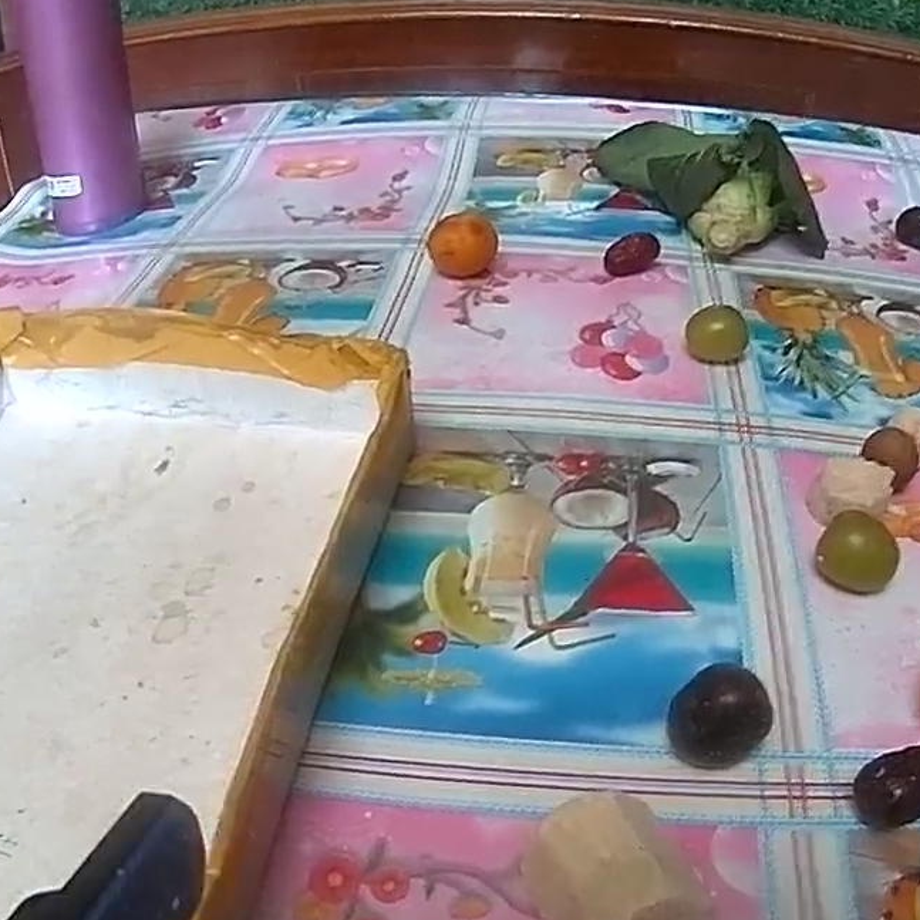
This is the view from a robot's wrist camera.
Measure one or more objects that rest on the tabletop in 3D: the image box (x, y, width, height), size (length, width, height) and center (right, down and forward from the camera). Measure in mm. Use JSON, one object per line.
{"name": "dark purple grape", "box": [667, 663, 107, 105], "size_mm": [23, 18, 22], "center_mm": [61, 64, 198]}
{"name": "green round fruit", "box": [815, 510, 85, 84], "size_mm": [23, 16, 21], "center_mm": [117, 29, 240]}

